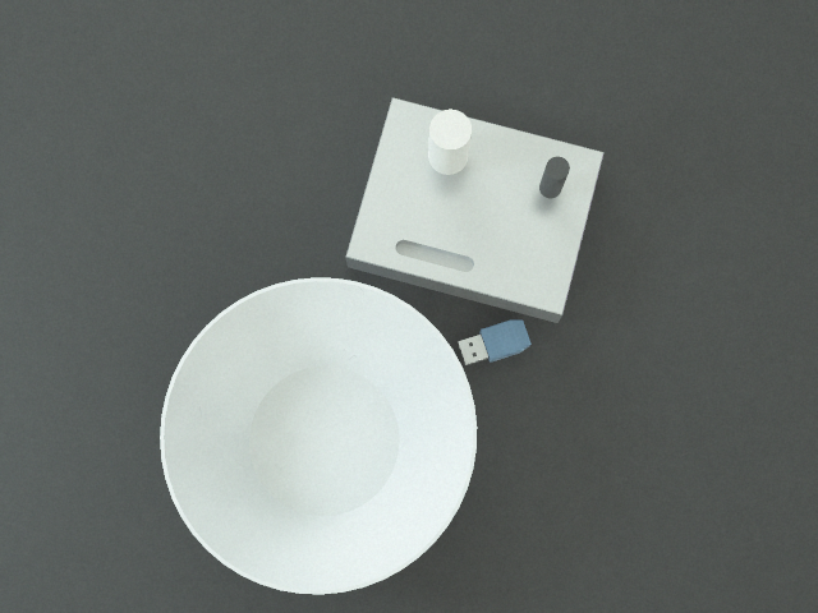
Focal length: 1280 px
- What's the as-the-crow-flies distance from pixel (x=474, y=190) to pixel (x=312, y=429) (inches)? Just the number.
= 5.5
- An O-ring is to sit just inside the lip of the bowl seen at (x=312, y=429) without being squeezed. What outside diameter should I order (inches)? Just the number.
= 5.5
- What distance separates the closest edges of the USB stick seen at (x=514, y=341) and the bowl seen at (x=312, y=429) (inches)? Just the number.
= 1.0
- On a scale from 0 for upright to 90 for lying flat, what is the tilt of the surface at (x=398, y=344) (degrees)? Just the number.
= 41
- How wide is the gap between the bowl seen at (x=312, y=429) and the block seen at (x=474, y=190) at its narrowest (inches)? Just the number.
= 0.9
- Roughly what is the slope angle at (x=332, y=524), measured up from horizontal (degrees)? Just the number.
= 48
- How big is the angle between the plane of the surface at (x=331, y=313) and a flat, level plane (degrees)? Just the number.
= 49
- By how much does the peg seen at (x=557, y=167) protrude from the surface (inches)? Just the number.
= 1.2
